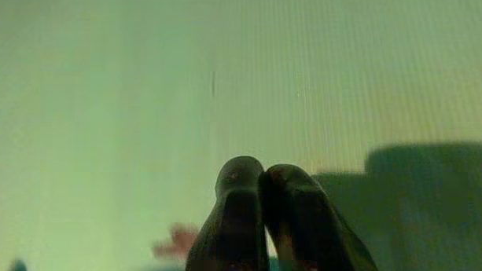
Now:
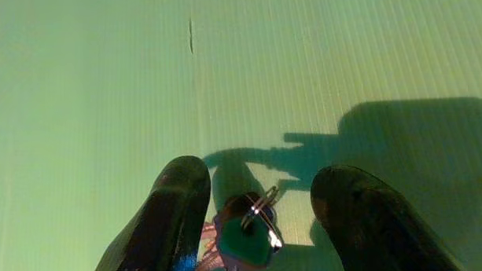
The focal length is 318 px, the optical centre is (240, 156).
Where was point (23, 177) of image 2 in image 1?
[63, 165]
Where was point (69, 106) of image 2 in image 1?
[106, 110]
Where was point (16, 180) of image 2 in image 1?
[57, 167]
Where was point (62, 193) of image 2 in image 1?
[93, 180]
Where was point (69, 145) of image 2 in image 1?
[103, 142]
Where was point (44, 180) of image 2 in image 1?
[80, 168]
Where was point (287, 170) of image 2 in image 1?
moved
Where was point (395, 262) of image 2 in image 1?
on the gripper
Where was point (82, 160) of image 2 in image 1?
[112, 155]
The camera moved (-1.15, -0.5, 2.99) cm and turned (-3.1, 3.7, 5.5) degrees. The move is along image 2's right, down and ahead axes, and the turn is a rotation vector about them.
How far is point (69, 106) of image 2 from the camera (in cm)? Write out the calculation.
Match in image 1: (106, 110)
Lens distortion: small
Without the rotation = (106, 110) rotated by (3.1, -3.7, -5.5) degrees = (75, 105)
Parallax in x = 75 - 69 = 6 px, too small to triangulate
Depth by eye ~ 17.4 cm
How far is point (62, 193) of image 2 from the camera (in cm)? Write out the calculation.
Match in image 1: (93, 180)
Lens distortion: small
Without the rotation = (93, 180) rotated by (3.1, -3.7, -5.5) degrees = (70, 179)
Parallax in y = 179 - 193 = -14 px
Pixels from centre = 179 - 156 = 23 px
Depth = (focal length * move down - pixels from centre * move ahead) / parallax = (318 * (-0.5) - 23 * 2.99) / (-14) = (-159 - 68.77) / (-14) = -227.77 / (-14) = 16.3 cm
